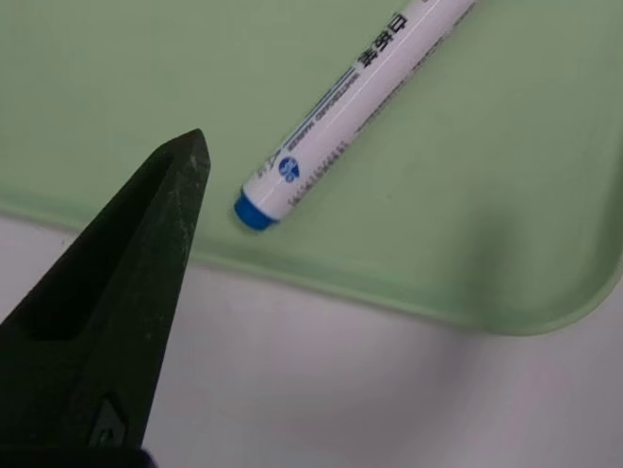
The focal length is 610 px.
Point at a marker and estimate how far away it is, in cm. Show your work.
Location: (411, 32)
Endpoints: (391, 21), (429, 55)
Span in pixels = sqrt((429 - 391)**2 + (55 - 21)**2) = 51 px
Physical span ~ 1.5 cm
Distance from the camera = focal length * physical span / span in pixels = 610 * 1.5 / 51 = 17.9 cm
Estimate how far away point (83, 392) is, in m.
0.069
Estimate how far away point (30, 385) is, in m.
0.067
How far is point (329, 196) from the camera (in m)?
0.198
